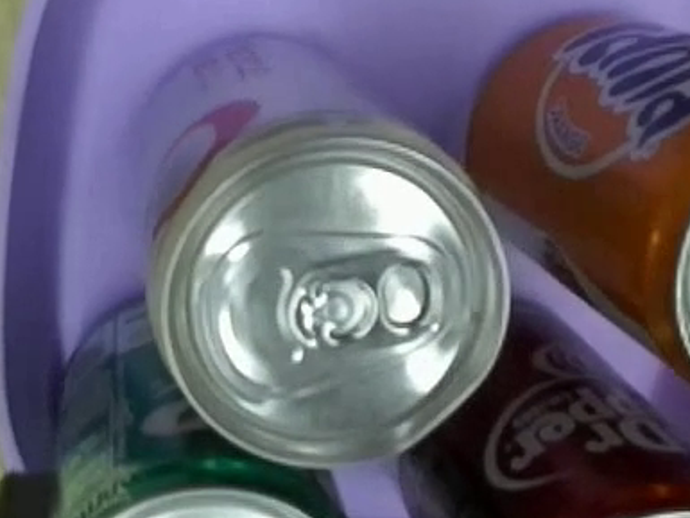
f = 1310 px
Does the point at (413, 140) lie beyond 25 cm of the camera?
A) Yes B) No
B)

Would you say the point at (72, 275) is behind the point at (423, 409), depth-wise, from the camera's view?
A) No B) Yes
B)

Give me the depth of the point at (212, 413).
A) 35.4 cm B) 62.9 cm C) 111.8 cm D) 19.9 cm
D)

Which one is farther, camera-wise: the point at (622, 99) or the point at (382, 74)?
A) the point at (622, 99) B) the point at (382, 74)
B)

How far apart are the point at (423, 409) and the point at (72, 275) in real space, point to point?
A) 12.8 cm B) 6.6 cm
A)

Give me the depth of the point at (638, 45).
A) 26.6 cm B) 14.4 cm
A)

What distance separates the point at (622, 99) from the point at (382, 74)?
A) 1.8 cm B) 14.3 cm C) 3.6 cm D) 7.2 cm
D)

